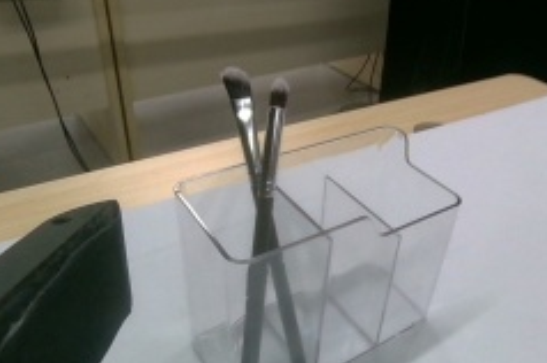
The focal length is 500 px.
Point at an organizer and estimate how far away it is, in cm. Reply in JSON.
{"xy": [375, 263], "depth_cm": 22.7}
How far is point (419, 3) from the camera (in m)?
1.401
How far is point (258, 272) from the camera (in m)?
0.185
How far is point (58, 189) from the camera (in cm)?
41.4
